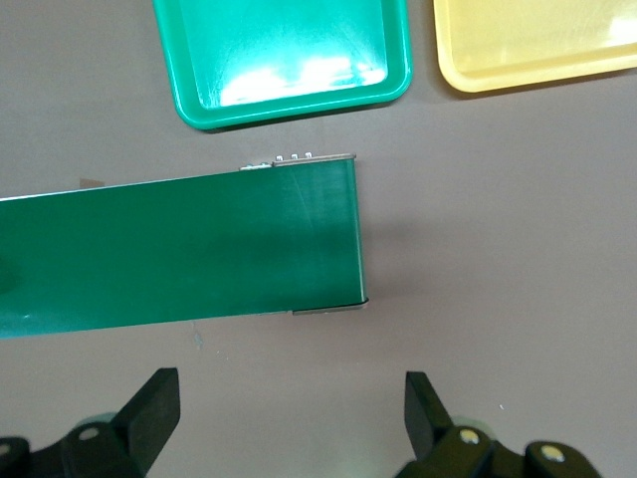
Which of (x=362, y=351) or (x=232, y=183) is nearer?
(x=232, y=183)

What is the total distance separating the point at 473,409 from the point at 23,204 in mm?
582

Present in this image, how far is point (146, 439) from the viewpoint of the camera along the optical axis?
121 millimetres

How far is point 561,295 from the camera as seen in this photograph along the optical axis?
47.4 cm

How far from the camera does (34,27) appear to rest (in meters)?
0.414

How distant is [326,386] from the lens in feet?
1.665

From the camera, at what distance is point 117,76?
424 millimetres

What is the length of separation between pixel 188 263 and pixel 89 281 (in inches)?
4.24

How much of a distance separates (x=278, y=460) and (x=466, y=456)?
518 millimetres

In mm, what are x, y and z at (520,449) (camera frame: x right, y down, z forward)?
(275, 288, 526)

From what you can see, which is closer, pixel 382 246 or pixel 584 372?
pixel 382 246

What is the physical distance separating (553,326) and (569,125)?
0.244 m

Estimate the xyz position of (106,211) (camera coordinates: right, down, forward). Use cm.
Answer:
(-21.4, -2.9, 38.2)

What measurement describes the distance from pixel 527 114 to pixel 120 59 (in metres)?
0.454

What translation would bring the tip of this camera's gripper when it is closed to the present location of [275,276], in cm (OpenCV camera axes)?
(-3.6, -2.3, 23.3)

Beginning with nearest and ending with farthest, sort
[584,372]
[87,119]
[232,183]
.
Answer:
1. [232,183]
2. [87,119]
3. [584,372]

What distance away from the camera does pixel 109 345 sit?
0.498 metres

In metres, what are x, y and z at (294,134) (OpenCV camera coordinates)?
(-0.030, -0.119, 0.435)

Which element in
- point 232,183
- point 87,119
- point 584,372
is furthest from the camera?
point 584,372

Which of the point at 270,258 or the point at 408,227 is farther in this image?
the point at 408,227

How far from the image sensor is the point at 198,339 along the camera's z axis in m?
0.494

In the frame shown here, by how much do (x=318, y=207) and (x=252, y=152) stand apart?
0.383 ft

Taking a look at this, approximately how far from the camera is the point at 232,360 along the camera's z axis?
50.1cm

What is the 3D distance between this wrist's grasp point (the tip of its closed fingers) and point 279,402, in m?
0.387

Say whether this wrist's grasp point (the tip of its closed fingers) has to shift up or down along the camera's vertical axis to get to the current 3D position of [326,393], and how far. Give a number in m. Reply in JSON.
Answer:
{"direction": "down", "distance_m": 0.144}

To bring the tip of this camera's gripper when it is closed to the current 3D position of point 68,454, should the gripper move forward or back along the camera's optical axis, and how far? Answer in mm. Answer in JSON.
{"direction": "back", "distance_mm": 66}

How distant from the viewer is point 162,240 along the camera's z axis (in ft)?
1.274
